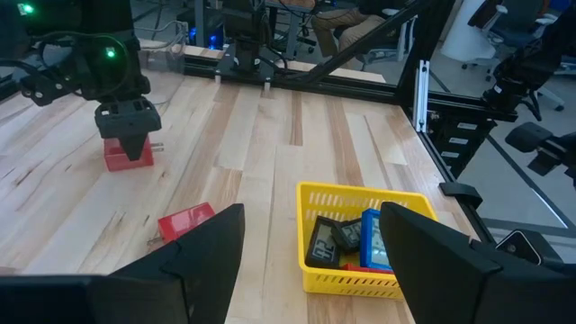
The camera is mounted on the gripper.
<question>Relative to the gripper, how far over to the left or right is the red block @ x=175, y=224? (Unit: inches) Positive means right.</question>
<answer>-5.1</answer>
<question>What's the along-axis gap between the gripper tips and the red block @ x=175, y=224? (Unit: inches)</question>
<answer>6.4</answer>
